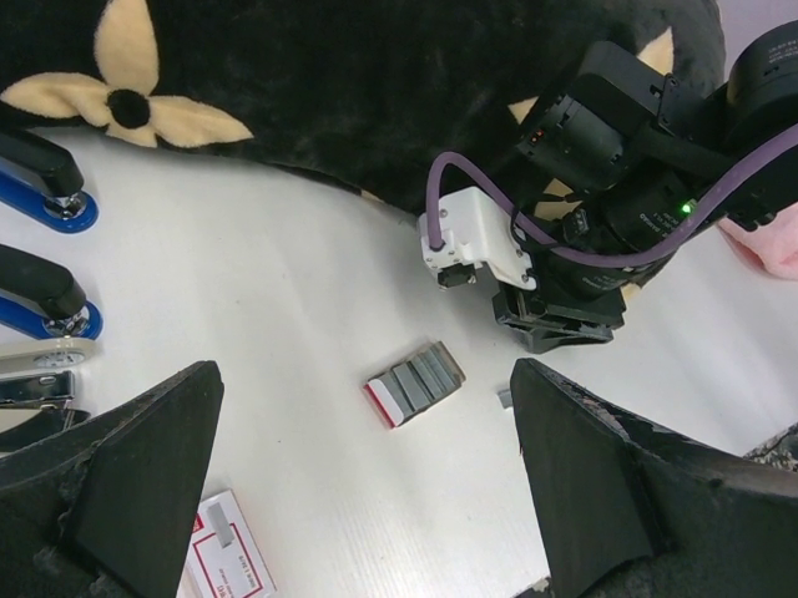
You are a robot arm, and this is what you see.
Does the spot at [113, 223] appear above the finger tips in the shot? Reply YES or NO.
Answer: YES
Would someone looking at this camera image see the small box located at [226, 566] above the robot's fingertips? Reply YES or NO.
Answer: NO
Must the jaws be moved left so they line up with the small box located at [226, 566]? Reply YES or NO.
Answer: YES
